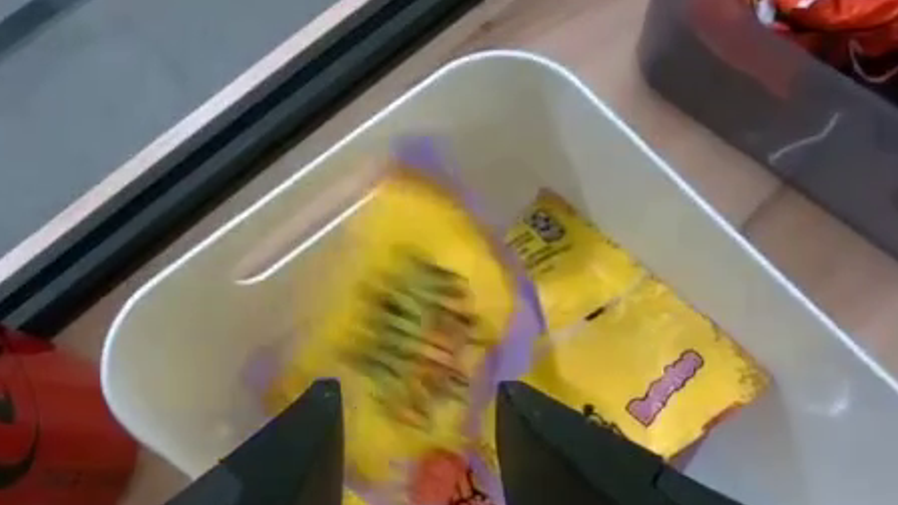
the blurred yellow packet at (417, 309) fingertip range:
0.07 m
